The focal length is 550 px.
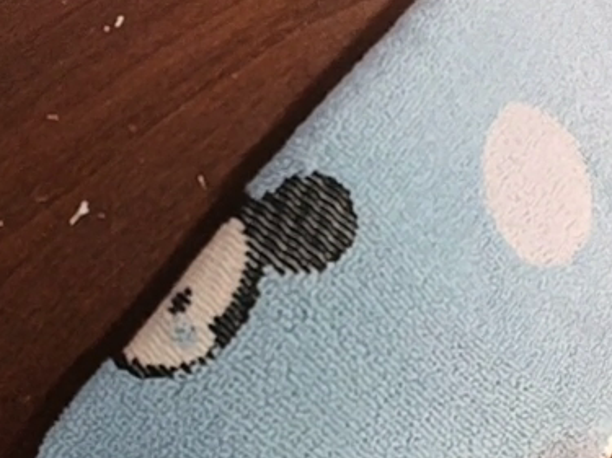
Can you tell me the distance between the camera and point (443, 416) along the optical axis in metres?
0.12

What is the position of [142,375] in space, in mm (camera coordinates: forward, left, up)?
(104, 33, -29)

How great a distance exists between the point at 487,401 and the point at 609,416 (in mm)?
47

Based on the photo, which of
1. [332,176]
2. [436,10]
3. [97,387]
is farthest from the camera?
[436,10]

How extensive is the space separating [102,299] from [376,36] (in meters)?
0.10

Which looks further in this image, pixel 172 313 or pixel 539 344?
pixel 539 344

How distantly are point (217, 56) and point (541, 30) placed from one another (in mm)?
102

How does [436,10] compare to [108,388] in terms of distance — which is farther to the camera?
[436,10]

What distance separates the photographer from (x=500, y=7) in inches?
6.07

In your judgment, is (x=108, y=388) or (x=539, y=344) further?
(x=539, y=344)

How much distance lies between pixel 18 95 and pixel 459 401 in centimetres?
12.5

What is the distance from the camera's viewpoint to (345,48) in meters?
0.14

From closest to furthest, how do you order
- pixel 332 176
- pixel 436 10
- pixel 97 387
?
pixel 97 387
pixel 332 176
pixel 436 10

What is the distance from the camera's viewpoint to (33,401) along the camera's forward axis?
10.0 cm

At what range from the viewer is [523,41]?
0.504ft

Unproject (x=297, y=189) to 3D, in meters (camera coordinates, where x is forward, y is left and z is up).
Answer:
(0.122, 0.002, 0.009)

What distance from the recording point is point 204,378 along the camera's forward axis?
0.11 m

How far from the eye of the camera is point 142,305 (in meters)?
0.11

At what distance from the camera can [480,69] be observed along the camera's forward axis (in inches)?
5.75

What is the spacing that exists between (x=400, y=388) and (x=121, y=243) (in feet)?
0.23

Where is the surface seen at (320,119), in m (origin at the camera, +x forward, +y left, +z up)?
(0.130, -0.004, 0.026)

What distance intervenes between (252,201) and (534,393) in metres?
0.09

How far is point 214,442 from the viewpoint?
10.3 centimetres
